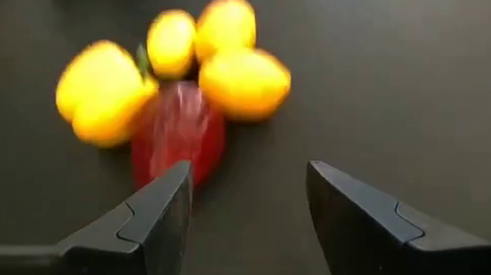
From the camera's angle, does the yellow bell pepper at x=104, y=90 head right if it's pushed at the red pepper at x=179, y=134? yes
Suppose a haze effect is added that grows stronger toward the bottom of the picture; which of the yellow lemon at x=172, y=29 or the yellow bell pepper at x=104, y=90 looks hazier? the yellow bell pepper
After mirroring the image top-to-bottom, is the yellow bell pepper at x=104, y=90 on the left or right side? left
